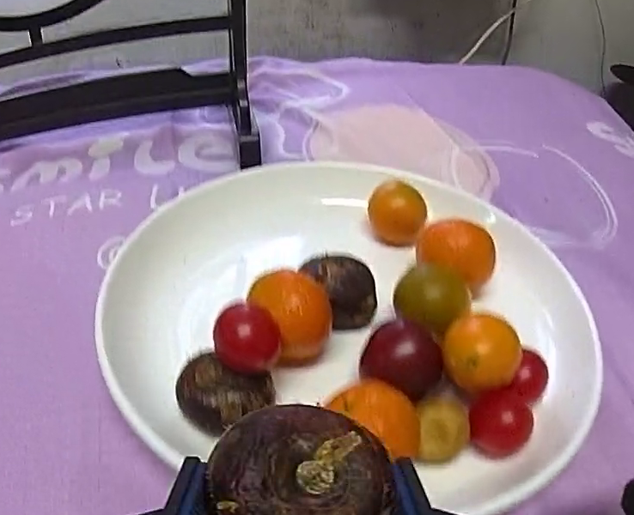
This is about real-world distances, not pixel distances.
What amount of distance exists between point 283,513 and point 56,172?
0.389 meters

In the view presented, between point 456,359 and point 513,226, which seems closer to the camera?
point 456,359

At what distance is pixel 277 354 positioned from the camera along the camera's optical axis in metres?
0.220

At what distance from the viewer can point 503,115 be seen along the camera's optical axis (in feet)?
1.646

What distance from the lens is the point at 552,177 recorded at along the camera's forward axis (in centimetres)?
41.8

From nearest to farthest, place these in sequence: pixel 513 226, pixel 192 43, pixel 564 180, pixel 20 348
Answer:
pixel 20 348 < pixel 513 226 < pixel 564 180 < pixel 192 43

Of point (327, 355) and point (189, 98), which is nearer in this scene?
point (327, 355)

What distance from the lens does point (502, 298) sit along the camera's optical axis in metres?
0.303

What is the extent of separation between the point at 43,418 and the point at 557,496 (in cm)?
24.9

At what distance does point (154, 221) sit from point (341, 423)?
0.216 metres

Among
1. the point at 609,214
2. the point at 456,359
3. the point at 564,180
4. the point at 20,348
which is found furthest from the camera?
the point at 564,180

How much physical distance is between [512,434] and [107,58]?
1.048m

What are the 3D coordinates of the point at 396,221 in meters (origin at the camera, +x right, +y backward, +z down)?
(0.049, -0.322, -0.023)

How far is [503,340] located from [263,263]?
0.155m

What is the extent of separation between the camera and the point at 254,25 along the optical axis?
40.02 inches

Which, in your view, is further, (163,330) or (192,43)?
(192,43)

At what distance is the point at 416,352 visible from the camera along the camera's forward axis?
22.2 cm

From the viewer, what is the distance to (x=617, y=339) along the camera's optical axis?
283 millimetres

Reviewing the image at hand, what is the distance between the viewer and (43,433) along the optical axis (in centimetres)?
21.7

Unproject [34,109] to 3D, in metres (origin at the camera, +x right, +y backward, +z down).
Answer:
(-0.247, -0.413, -0.142)

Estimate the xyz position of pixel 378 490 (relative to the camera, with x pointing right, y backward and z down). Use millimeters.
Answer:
(13, -101, 47)

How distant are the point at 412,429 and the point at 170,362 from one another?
0.124 metres

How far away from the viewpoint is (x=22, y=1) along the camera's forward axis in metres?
0.353
